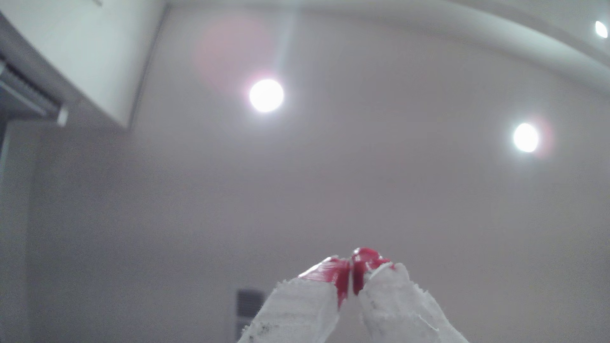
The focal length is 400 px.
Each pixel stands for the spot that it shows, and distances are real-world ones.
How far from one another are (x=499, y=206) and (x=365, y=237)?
0.283m

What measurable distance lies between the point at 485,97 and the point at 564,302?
1.680 feet

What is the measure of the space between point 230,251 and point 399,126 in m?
0.377

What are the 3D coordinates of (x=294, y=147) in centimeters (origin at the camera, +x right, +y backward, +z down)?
(-4.5, -68.5, -5.7)

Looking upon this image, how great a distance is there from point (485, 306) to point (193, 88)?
701 mm

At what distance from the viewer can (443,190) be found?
2.295 feet

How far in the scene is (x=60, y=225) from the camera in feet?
2.018

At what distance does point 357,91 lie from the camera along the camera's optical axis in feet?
2.337

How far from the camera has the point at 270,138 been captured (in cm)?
68.3

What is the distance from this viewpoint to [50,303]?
58.8 centimetres

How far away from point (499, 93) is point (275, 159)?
49.0 centimetres

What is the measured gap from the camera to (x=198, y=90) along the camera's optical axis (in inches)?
26.89

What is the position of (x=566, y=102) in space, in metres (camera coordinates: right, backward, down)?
(0.608, -0.766, -0.191)

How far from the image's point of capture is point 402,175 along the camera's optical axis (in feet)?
2.284

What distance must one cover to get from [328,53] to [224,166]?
28.9 cm

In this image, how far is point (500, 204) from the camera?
0.707m

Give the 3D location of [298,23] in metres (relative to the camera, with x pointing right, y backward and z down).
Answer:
(-0.044, -0.722, -0.309)

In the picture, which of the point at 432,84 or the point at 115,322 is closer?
the point at 115,322

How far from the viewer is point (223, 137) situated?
67.5 cm

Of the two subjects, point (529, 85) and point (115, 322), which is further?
point (529, 85)
